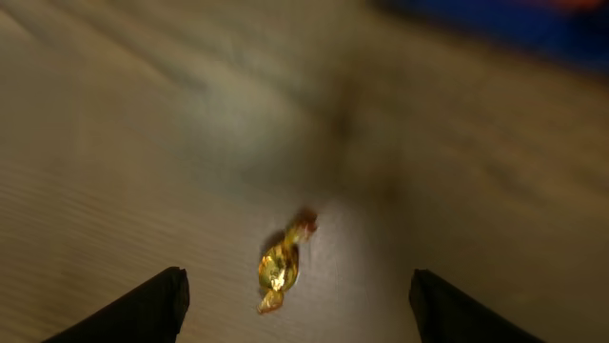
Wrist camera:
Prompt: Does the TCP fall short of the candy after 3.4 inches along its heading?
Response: no

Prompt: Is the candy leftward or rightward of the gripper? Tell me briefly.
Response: Left, judging by the image.

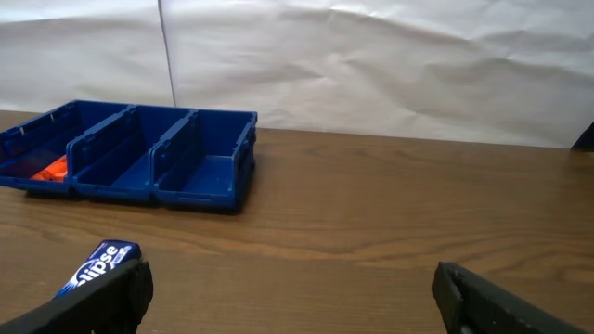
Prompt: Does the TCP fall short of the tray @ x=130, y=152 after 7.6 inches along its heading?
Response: yes

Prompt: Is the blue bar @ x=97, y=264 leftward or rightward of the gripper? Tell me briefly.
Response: Left, judging by the image.

